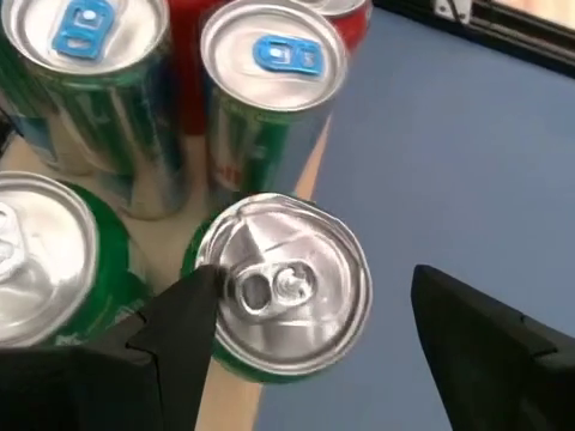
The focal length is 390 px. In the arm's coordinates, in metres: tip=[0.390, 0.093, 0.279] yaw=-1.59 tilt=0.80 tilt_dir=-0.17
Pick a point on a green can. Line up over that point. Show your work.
Green can: at (284, 287)
Spot straight below the gripper: (318, 283)
Offset right in the picture ~ -0.010 m
Offset up in the picture ~ -0.002 m
Picture right, in the arm's axes = (cos(yaw), sin(yaw)) = (cos(-1.59), sin(-1.59)) = (-0.019, -1.000)
Picture up, in the arm's axes = (-sin(yaw), cos(yaw)) = (1.000, -0.019)
Move = offset right * picture right + offset up * picture up = -0.010 * (-0.019, -1.000) + (-0.002) * (1.000, -0.019) = (-0.002, 0.010) m
Target = tip + move = (0.390, 0.093) + (-0.002, 0.010) = (0.388, 0.103) m
Distance to move = sqrt((-0.002)**2 + 0.010**2) = 0.010 m
Lined up before the move (within 0.02 m)? 0.010 < 0.02, so yes
